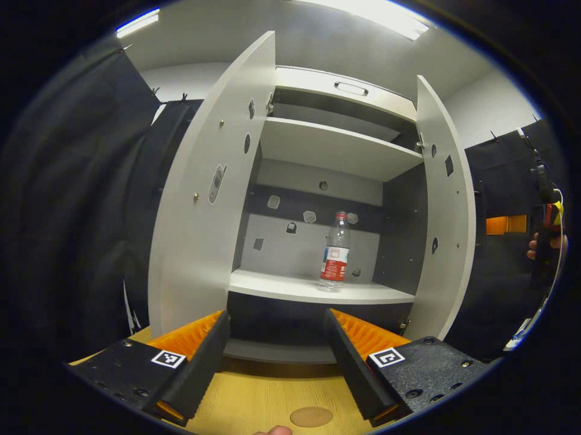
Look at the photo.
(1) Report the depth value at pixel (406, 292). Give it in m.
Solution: 0.441 metres
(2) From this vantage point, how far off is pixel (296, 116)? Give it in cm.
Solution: 61.3 centimetres
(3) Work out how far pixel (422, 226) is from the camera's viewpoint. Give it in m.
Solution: 0.445 metres
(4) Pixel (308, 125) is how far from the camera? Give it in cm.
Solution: 44.2 centimetres
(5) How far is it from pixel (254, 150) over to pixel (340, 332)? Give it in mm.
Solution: 389 millimetres
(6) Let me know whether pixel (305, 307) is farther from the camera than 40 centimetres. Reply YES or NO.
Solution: YES
